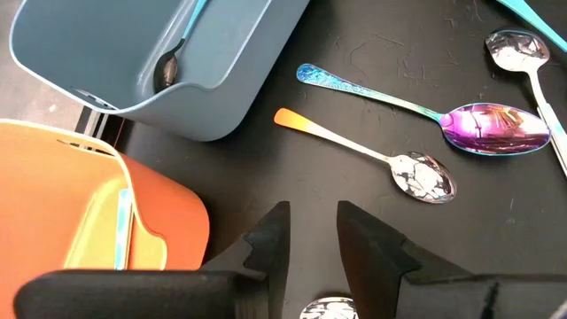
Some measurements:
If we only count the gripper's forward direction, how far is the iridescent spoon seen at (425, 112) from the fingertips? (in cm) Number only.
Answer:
14.6
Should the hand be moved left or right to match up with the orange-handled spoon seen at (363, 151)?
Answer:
right
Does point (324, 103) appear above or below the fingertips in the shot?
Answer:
Above.
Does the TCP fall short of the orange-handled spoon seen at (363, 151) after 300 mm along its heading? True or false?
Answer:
False.
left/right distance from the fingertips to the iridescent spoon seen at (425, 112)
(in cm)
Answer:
right by 10.8
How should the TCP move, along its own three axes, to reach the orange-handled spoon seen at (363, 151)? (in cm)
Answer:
right by 5.6, down by 2.0, forward by 13.8
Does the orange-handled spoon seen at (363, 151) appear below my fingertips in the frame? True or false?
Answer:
False.
